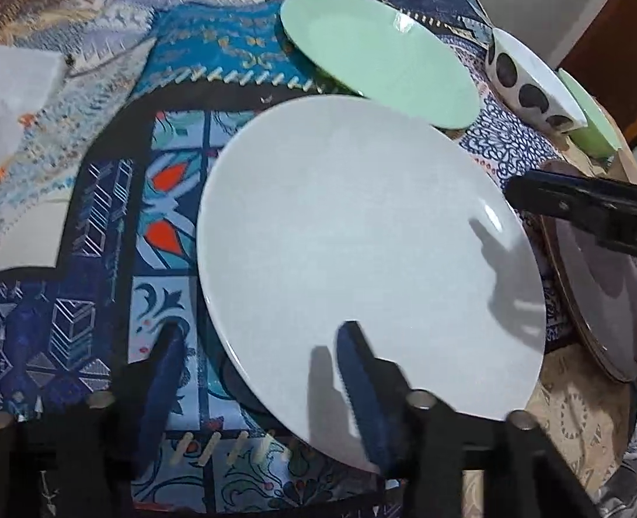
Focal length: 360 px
Q: If I drew a straight line from the white plate at 367,237 to the green plate at 379,49, how long would it be?
1: 0.09 m
2: 0.04 m
3: 0.20 m
A: 3
Q: If I drew a straight line from the point at 542,220 to the point at 456,265, how long would it be?
1: 0.08 m
2: 0.15 m
A: 1
Q: If I drew a straight line from the point at 206,370 to the point at 430,94, how long would it be?
1: 0.09 m
2: 0.26 m
3: 0.05 m
4: 0.15 m
A: 2
Q: If I drew a straight line from the point at 128,25 to the point at 334,57, how long would it be?
1: 0.18 m
2: 0.12 m
3: 0.27 m
4: 0.40 m
A: 3
Q: Need the closer of the green plate at 379,49 and the white plate at 367,237 to the camera.
1: the white plate
2: the green plate
A: 1
Q: Which one is less deep in the scene, the point at 128,25 or the point at 430,94?
1: the point at 128,25
2: the point at 430,94
A: 2
Q: what is distance of the point at 542,220 to the camera
1: 0.13 m
2: 0.33 m
3: 0.20 m
4: 0.54 m
A: 3
